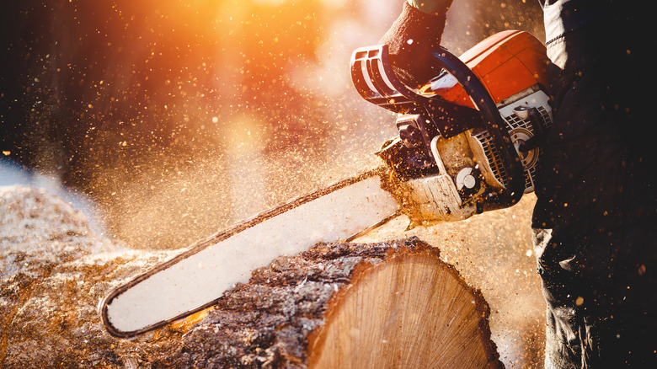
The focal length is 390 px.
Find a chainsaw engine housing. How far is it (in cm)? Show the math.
Position in the image: (460, 127)
Endpoints: (392, 191), (544, 53)
Span in the image = sqrt((544 - 392)**2 + (191 - 53)**2) = 205 px
Actual span ~ 25.5 cm
Distance = focal length * actual span / span in the image = 390 * 25.5 / 205 = 48.5 cm
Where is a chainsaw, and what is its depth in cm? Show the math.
Position in the image: (415, 175)
Endpoints: (109, 330), (543, 81)
Span in the image = sqrt((543 - 109)**2 + (330 - 81)**2) = 500 px
Actual span ~ 64.4 cm
Distance = focal length * actual span / span in the image = 390 * 64.4 / 500 = 50.2 cm
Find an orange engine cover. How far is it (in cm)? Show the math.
Position in the image: (497, 67)
Endpoints: (423, 93), (544, 50)
Span in the image = sqrt((544 - 423)**2 + (93 - 50)**2) = 128 px
Actual span ~ 16.8 cm
Distance = focal length * actual span / span in the image = 390 * 16.8 / 128 = 51.2 cm
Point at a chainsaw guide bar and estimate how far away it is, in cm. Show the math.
Position in the image: (245, 254)
Endpoints: (104, 322), (384, 190)
Span in the image = sqrt((384 - 104)**2 + (322 - 190)**2) = 310 px
Actual span ~ 41.2 cm
Distance = focal length * actual span / span in the image = 390 * 41.2 / 310 = 51.8 cm
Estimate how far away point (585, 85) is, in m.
0.438
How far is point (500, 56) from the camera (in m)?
0.504
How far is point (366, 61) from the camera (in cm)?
45.2
